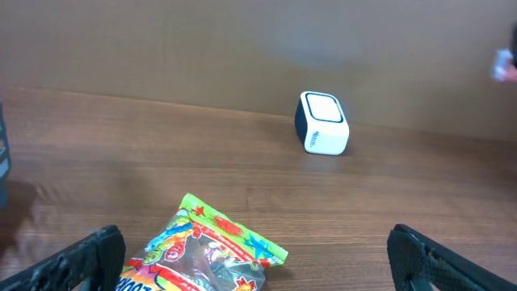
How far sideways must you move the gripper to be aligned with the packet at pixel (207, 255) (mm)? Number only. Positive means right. -51
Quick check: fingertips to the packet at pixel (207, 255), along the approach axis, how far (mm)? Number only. 117
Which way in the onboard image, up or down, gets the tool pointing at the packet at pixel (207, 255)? down
